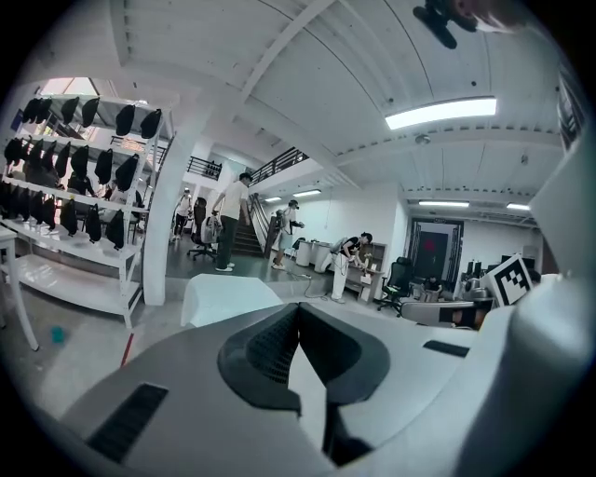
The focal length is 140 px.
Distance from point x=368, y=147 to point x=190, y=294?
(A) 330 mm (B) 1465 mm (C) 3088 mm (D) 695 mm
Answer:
C
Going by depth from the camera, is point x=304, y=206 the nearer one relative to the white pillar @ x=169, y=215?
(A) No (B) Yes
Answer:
A
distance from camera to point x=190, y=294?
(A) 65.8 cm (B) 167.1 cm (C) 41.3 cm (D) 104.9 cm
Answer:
A
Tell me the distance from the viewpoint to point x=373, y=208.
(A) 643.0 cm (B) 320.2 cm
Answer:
B
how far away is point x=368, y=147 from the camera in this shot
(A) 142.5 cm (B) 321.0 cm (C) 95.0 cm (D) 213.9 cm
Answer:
D
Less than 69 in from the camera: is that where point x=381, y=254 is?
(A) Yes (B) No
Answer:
B
